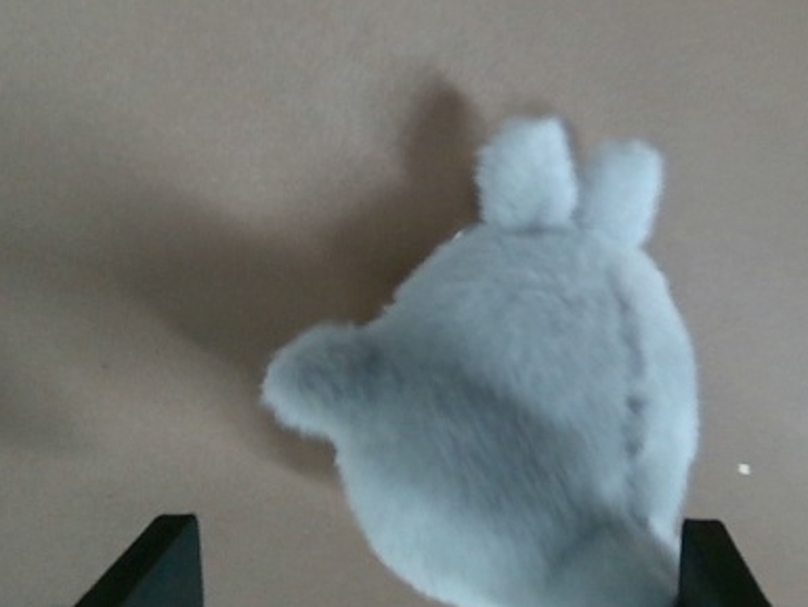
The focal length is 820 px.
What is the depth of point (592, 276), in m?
0.169
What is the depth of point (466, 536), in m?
0.155
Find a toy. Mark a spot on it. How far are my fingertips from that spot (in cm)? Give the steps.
Where the fingertips would meet: pixel (440, 564), depth ≈ 16.4 cm
Toy: pixel (517, 416), depth ≈ 15.7 cm
Ahead = object depth − fingertip depth = 15.7 − 16.4 = -0.7 cm
Right of the fingertips ≈ 1.5 cm
Down from the fingertips ≈ -3.1 cm
Total distance = √(ahead² + right² + down²) = √((-0.7)² + 1.5² + (-3.1)²) = 3.5 cm
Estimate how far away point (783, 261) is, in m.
0.257
